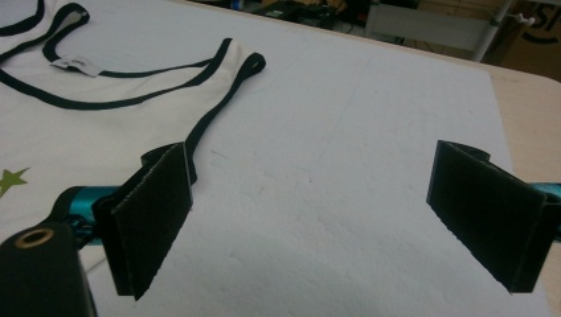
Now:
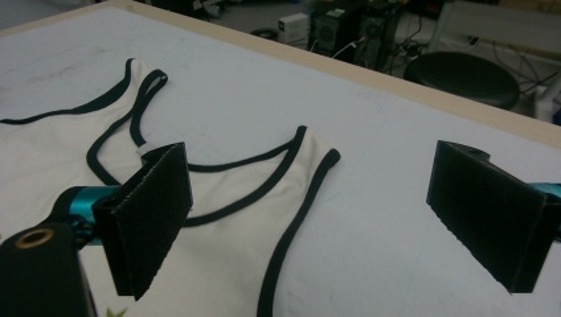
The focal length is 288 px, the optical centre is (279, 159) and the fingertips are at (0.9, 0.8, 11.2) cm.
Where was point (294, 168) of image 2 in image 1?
[221, 70]
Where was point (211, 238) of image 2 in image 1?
[131, 114]
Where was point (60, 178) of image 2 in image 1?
out of view
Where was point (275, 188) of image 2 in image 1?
[202, 84]
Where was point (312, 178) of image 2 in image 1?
[237, 75]
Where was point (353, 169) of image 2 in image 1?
[278, 72]
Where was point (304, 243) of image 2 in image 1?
[229, 120]
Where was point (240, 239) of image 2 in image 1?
[162, 113]
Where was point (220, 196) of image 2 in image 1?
[143, 90]
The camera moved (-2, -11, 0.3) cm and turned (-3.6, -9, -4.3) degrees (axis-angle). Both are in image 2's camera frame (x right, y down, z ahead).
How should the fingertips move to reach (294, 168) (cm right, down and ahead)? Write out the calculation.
Same point in image 1: (221, 70)
Lens distortion: small
Corrected for the turn = (221, 70) rotated by (3.6, 9, 4.3) degrees = (274, 49)
Shift in y = 49 - 168 = -119 px
Pixels from centre = 49 - 159 = -110 px
Depth = (focal length * move down - pixels from centre * move ahead) / shift = (288 * (-11) - (-110) * 0.3) / (-119) = (-3168 - (-33)) / (-119) = -3135 / (-119) = 26.3 cm
Right of the camera = (x - centre x) * depth / focal length = (294 - 279) * 26.3 / 288 = 1.4 cm
Down from the camera = (y - centre y) * depth / focal length = (168 - 159) * 26.3 / 288 = 0.8 cm
Offset = (right, down, depth) - fingertips = (1.4, 0.8, 26.3) - (0.9, 0.8, 11.2) = (0.5, 0.0, 15.1) cm
Would the fingertips close on that exact spot? no
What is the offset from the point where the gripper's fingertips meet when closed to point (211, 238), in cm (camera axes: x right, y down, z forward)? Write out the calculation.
Same point in image 1: (131, 114)
Lens distortion: small
Corrected for the turn = (131, 114) rotated by (3.6, 9, 4.3) degrees = (187, 90)
Shift in y = 90 - 238 = -148 px
Pixels from centre = 90 - 159 = -69 px
Depth = (focal length * move down - pixels from centre * move ahead) / shift = (288 * (-11) - (-69) * 0.3) / (-148) = (-3168 - (-20.7)) / (-148) = -3147.3 / (-148) = 21.3 cm
Right of the camera = (x - centre x) * depth / focal length = (211 - 279) * 21.3 / 288 = -5.0 cm
Down from the camera = (y - centre y) * depth / focal length = (238 - 159) * 21.3 / 288 = 5.8 cm
Offset = (right, down, depth) - fingertips = (-5.0, 5.8, 21.3) - (0.9, 0.8, 11.2) = (-5.9, 5.0, 10.1) cm
Would the fingertips close on that exact spot? no
